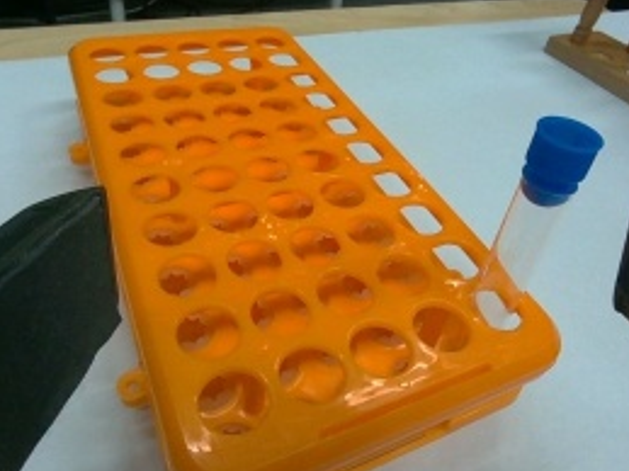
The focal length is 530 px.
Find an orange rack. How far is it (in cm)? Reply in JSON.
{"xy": [324, 353], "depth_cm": 15.2}
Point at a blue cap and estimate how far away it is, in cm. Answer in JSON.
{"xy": [567, 144], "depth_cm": 12.7}
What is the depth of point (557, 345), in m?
0.166
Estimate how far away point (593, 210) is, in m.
0.302
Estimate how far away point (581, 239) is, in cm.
28.1
